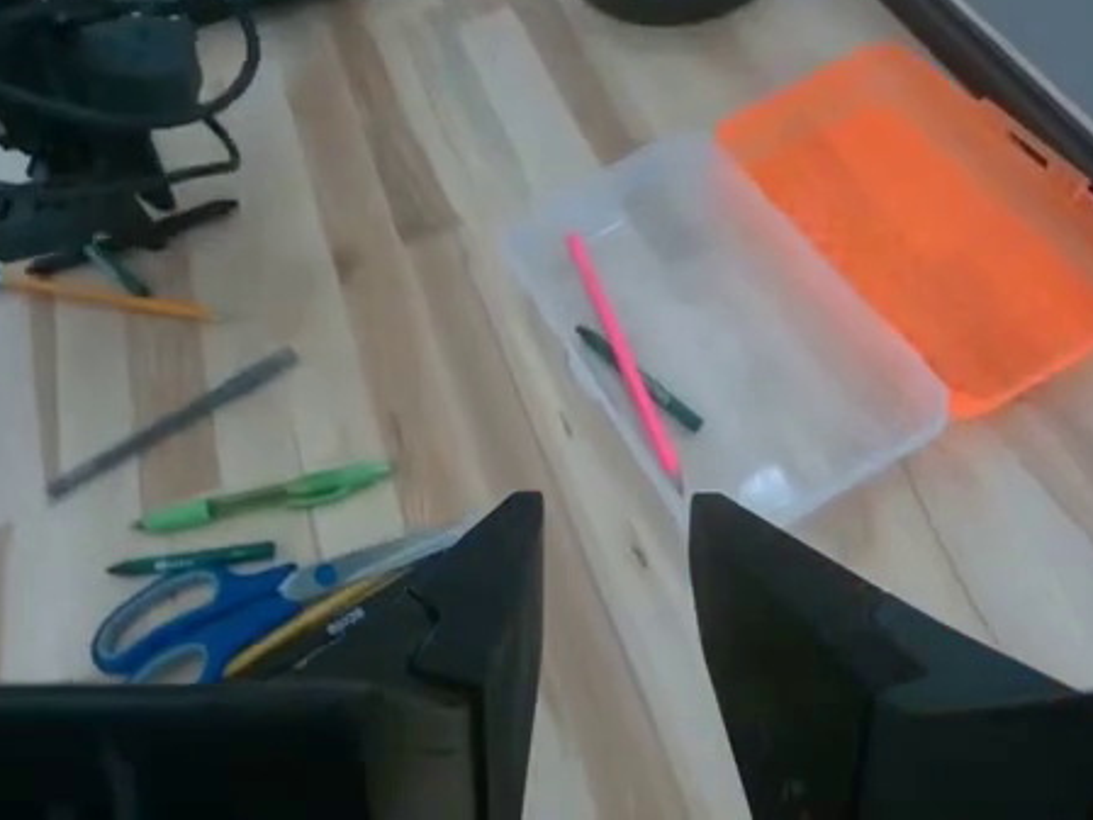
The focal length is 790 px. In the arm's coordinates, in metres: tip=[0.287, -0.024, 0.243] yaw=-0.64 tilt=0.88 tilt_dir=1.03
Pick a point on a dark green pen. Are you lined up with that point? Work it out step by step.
Dark green pen: pixel (597, 344)
Where the gripper would land if lowered vertically: (644, 733)
Gap right in the image ≈ -0.013 m
Gap up in the image ≈ 0.191 m
Image right, in the arm's axes = (cos(yaw), sin(yaw)) = (cos(-0.64), sin(-0.64)) = (0.802, -0.597)
Image up, in the arm's axes = (-sin(yaw), cos(yaw)) = (0.597, 0.802)
Move = gap right × image right + gap up × image up = -0.013 × (0.802, -0.597) + 0.191 × (0.597, 0.802) = (0.104, 0.161) m
Goal = tip + move = (0.287, -0.024) + (0.104, 0.161) = (0.391, 0.137) m
Distance to move = √(0.104² + 0.161²) = 0.192 m
Lined up (within 0.02 m)? 0.192 ≥ 0.02, so no
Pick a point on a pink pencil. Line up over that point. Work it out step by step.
Pink pencil: pixel (663, 444)
Where the gripper would land if lowered vertically: (644, 733)
Gap right in the image ≈ 0.017 m
Gap up in the image ≈ 0.131 m
Image right, in the arm's axes = (cos(yaw), sin(yaw)) = (cos(-0.64), sin(-0.64)) = (0.802, -0.597)
Image up, in the arm's axes = (-sin(yaw), cos(yaw)) = (0.597, 0.802)
Move = gap right × image right + gap up × image up = 0.017 × (0.802, -0.597) + 0.131 × (0.597, 0.802) = (0.092, 0.095) m
Goal = tip + move = (0.287, -0.024) + (0.092, 0.095) = (0.379, 0.071) m
Distance to move = √(0.092² + 0.095²) = 0.132 m
Lined up to begin with (within 0.02 m)? 0.132 ≥ 0.02, so no
